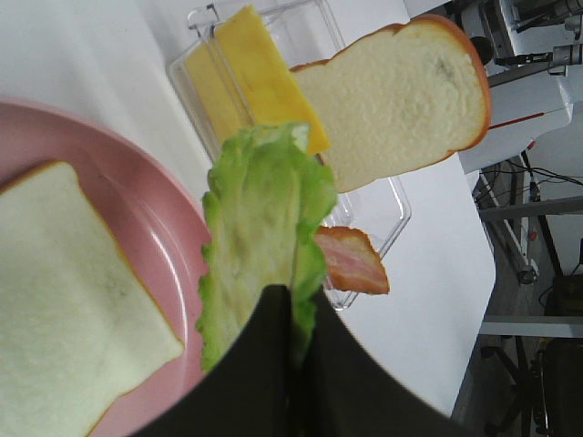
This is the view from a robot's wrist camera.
Guess how far point (x=551, y=330) is from the lens.
Options: 1668 mm | 7166 mm | 14853 mm | 3457 mm
Answer:
1668 mm
What distance separates point (x=85, y=287) from point (x=428, y=181)?
Options: 431 mm | 833 mm | 222 mm
Answer:
431 mm
Estimate how far from the lens point (x=428, y=181) is.
Options: 1166 mm | 246 mm | 113 mm | 535 mm
Answer:
535 mm
I need to know which is nearer the camera, point (x=568, y=209) or point (x=292, y=341).
Options: point (x=568, y=209) | point (x=292, y=341)
Answer:
point (x=292, y=341)
How far off is point (x=19, y=162) from whoever took this picture?
Options: 49 mm | 194 mm | 97 mm | 25 mm
Answer:
194 mm
I want to know how far point (x=181, y=342) is from the camera.
Options: 108 mm | 226 mm
Answer:
226 mm
